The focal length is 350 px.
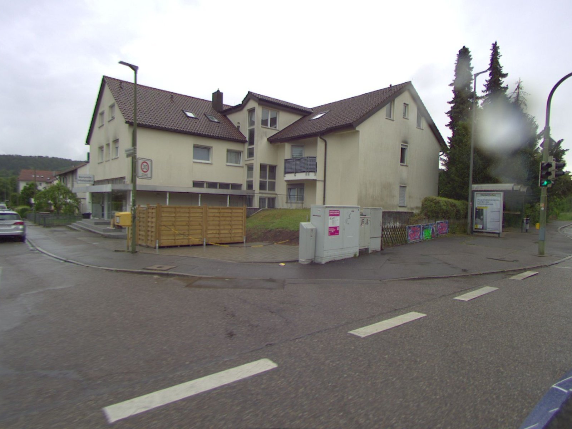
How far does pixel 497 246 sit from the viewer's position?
13977 millimetres

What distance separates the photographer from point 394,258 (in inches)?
416

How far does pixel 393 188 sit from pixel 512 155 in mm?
7483

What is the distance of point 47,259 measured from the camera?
11218 millimetres

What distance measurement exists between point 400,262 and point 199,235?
299 inches

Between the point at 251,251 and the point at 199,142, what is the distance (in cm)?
1516

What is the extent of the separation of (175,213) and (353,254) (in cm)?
665

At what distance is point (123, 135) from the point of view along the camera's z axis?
22152 millimetres

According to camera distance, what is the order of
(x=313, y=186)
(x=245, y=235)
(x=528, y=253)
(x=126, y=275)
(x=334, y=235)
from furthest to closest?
1. (x=313, y=186)
2. (x=245, y=235)
3. (x=528, y=253)
4. (x=334, y=235)
5. (x=126, y=275)

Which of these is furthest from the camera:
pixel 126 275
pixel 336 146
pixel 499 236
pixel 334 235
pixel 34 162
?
pixel 34 162

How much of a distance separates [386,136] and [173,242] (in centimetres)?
1548

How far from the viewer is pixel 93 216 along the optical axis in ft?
94.6

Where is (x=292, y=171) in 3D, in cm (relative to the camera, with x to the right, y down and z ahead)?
(44, -278, 2352)

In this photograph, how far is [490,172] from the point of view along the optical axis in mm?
23040

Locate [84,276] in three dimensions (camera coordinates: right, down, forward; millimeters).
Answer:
(-4748, 1409, 8287)

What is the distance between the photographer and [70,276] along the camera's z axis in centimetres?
820

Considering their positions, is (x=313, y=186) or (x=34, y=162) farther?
(x=34, y=162)

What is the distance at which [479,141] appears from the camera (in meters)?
23.0

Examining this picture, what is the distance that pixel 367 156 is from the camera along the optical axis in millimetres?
21548

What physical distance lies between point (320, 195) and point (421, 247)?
396 inches

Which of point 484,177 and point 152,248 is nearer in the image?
point 152,248

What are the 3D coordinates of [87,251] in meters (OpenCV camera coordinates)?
(-7.29, 1.31, 12.90)

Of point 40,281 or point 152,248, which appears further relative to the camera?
point 152,248
